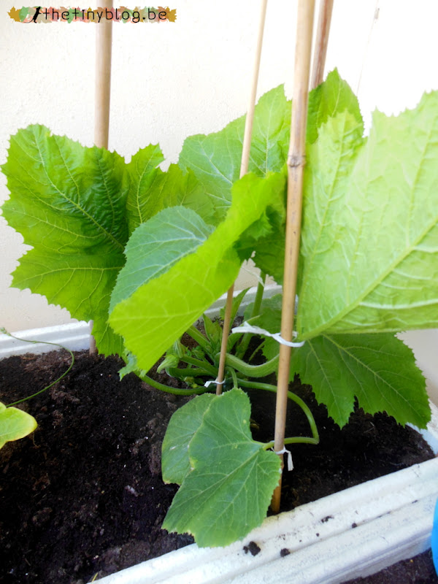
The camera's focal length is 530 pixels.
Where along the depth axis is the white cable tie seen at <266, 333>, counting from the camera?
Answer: approx. 431 millimetres
